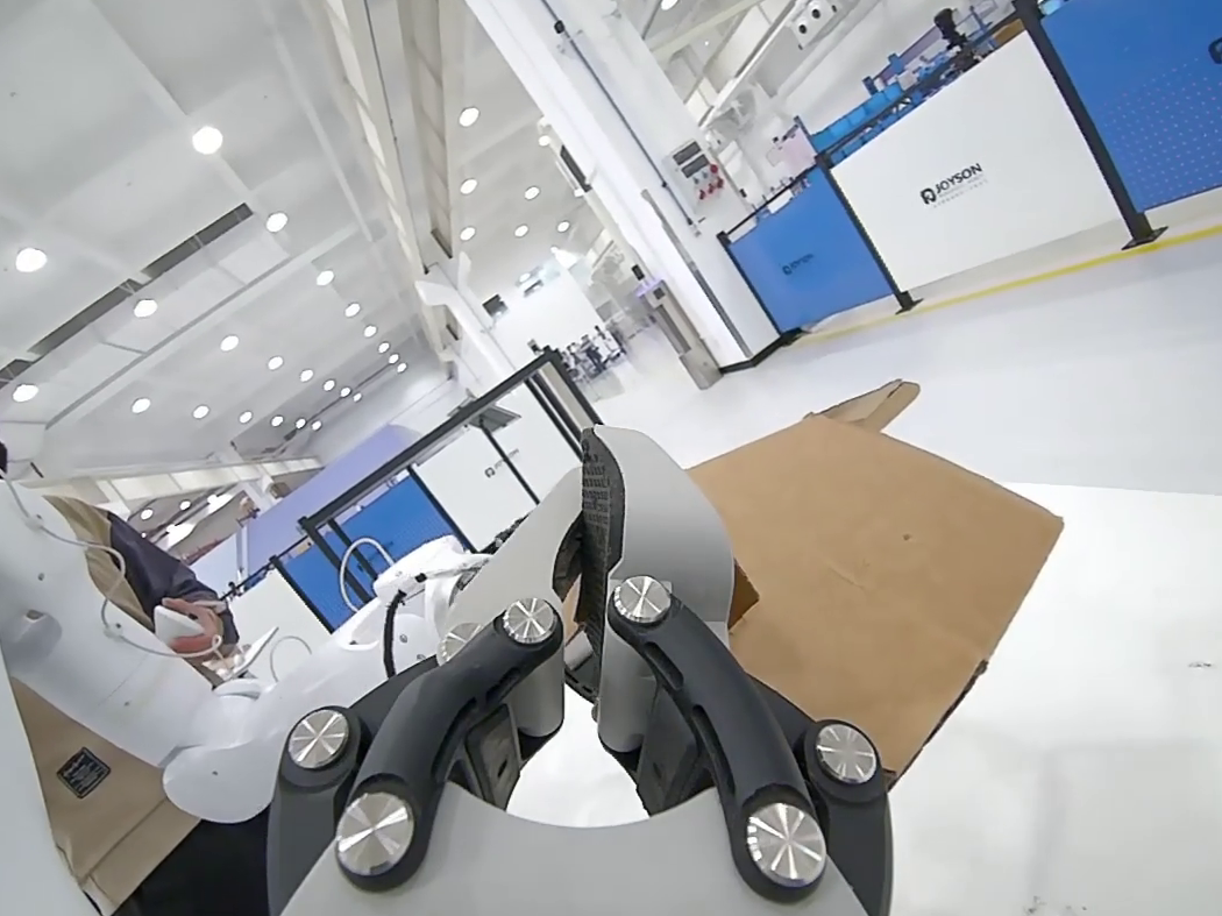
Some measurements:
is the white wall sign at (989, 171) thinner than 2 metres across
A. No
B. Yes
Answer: B
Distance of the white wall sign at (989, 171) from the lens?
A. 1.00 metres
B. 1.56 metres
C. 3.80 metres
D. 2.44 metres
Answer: D
